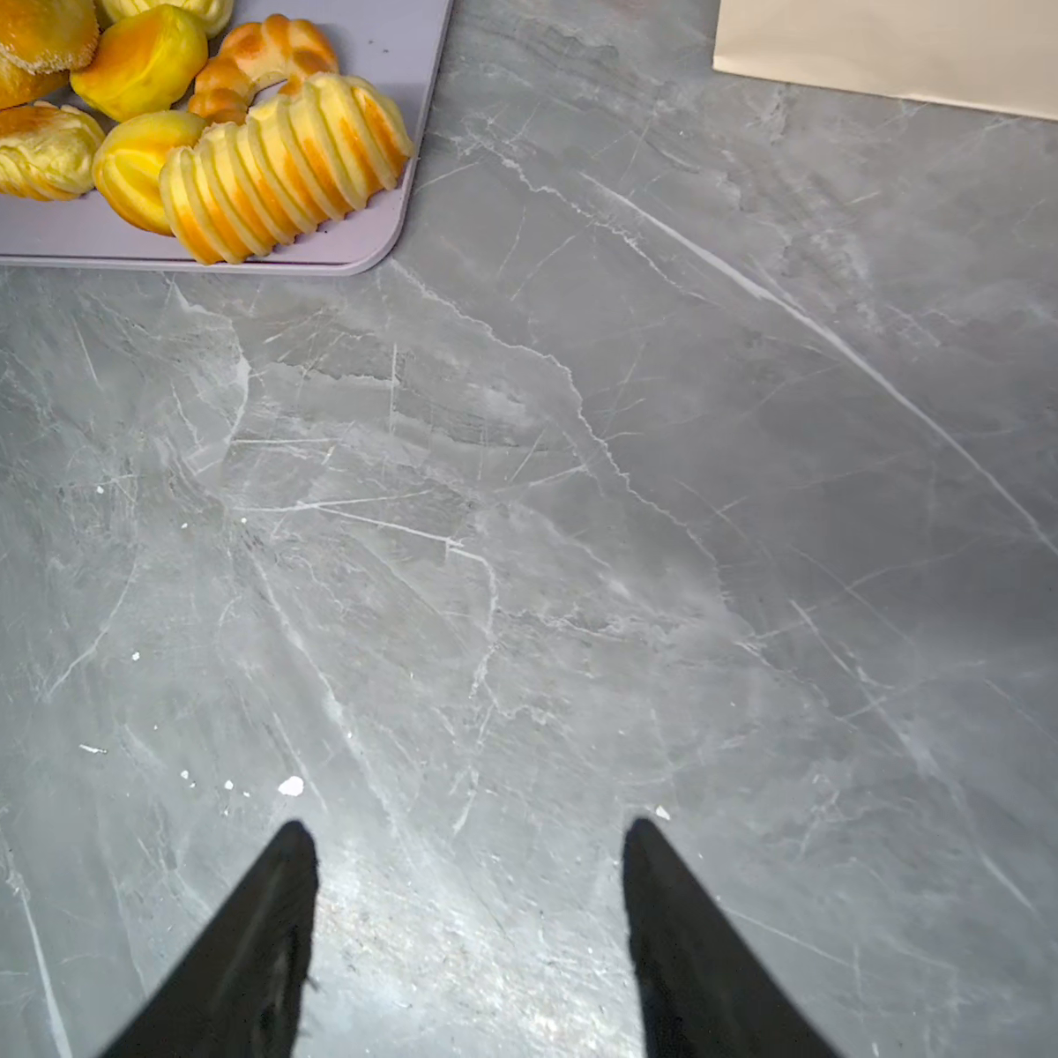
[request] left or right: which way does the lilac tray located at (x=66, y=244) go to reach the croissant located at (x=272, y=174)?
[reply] Right
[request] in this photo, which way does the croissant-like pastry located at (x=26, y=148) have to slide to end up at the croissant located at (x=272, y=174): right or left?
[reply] Right
